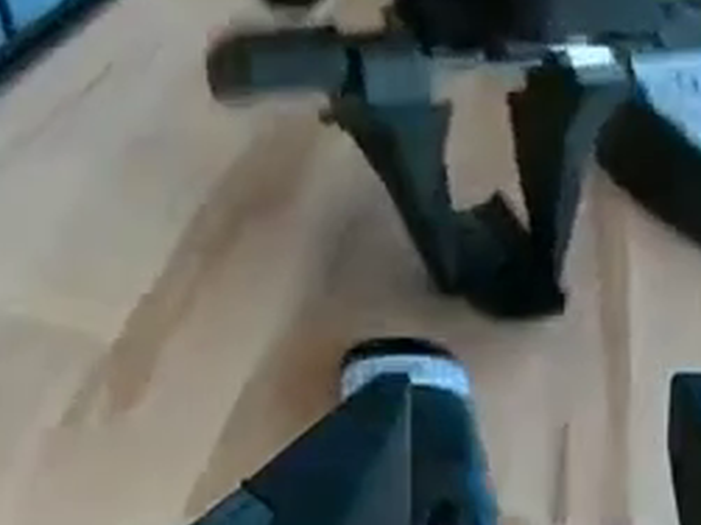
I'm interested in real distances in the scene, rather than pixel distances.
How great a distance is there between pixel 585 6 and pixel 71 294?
186mm

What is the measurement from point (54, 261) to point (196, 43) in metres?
0.17

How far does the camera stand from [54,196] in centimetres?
34.6

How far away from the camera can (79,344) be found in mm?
295

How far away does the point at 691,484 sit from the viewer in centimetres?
9.1

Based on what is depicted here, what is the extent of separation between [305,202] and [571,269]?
0.376 ft

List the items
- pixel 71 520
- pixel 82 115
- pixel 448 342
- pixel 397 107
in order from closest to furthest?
pixel 71 520
pixel 397 107
pixel 448 342
pixel 82 115

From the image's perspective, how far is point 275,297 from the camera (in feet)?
1.08

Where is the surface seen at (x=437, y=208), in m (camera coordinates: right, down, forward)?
(0.030, -0.018, 0.310)

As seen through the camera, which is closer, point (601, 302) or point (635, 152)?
point (601, 302)

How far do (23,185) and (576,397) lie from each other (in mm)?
214

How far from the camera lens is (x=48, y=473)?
258 millimetres

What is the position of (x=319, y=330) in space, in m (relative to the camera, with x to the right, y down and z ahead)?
(-0.009, 0.024, 0.321)

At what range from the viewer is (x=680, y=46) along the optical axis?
30.8 cm

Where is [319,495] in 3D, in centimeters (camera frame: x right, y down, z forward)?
(-0.2, 1.9, 7.5)

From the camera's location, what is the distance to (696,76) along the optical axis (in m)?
0.49

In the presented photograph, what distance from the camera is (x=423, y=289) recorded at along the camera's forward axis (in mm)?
350

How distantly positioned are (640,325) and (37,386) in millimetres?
223

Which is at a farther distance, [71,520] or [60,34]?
[60,34]

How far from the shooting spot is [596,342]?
0.34 meters

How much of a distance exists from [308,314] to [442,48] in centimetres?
10.4

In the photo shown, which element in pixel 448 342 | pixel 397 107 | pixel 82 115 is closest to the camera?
pixel 397 107
